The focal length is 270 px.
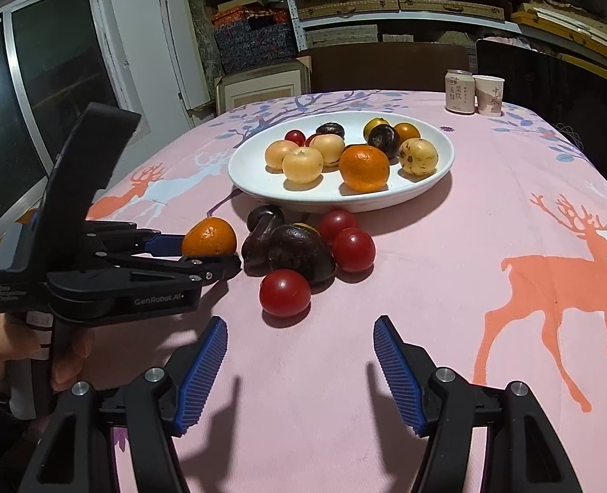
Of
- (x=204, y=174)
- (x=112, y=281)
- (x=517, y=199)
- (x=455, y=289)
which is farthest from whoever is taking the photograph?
(x=204, y=174)

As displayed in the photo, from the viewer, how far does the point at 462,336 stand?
0.136 metres

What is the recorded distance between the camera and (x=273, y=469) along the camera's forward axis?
100mm

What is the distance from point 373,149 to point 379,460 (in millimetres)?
233

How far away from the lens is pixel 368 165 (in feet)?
0.742

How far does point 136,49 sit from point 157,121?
0.474m

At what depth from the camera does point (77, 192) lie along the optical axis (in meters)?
0.092

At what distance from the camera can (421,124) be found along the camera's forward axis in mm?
312

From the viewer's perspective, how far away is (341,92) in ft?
2.158

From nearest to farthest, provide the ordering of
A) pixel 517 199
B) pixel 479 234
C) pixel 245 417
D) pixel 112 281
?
pixel 112 281 → pixel 245 417 → pixel 479 234 → pixel 517 199

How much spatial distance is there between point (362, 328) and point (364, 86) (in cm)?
138.7

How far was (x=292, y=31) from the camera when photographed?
1.219m

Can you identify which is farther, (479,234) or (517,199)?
(517,199)

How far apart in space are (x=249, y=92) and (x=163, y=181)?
4.280 feet

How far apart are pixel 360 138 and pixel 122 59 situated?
1465 millimetres

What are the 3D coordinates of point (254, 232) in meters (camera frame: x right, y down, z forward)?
(-0.036, -0.010, 0.202)

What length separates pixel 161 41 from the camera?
3.574 feet

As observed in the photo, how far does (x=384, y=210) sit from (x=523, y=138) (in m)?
0.344

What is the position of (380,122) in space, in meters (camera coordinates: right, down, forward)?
(0.094, -0.153, 0.304)

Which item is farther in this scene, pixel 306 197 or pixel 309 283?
pixel 306 197

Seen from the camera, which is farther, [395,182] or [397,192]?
[395,182]

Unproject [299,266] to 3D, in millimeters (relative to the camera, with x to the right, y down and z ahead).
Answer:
(-3, 13, 174)

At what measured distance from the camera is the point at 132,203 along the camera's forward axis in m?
0.360
